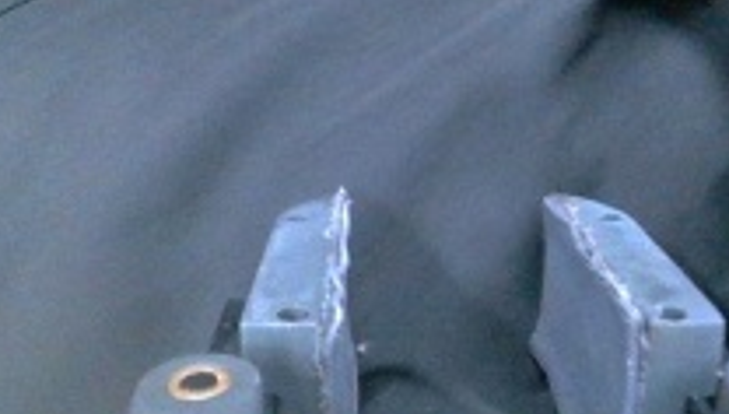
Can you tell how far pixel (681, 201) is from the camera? Approximately 0.15 meters.
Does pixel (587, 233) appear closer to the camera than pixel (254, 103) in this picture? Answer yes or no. Yes.
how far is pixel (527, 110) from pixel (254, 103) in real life Approximately 0.05 meters.
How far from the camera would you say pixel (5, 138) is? Approximately 0.15 meters.
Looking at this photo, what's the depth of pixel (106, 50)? Approximately 0.16 meters.
